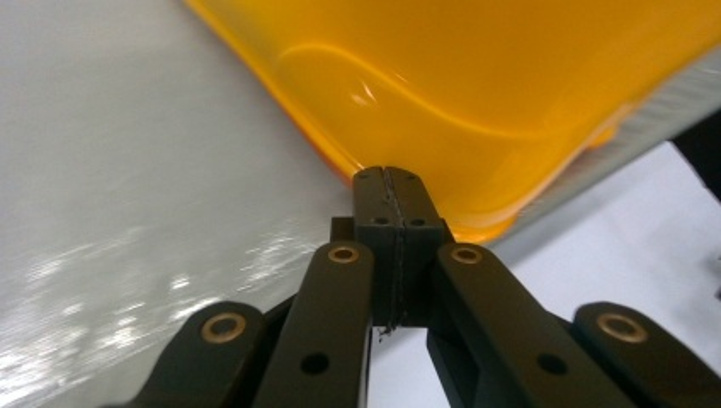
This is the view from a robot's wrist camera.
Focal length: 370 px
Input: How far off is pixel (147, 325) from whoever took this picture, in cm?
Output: approx. 25.6 cm
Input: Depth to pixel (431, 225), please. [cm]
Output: approx. 8.6 cm
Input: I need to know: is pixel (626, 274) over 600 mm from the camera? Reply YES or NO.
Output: NO
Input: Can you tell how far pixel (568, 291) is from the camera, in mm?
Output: approx. 343 mm
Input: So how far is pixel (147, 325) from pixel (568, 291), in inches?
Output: approx. 13.9 in
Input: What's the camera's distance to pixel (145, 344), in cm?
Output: approx. 25.2 cm
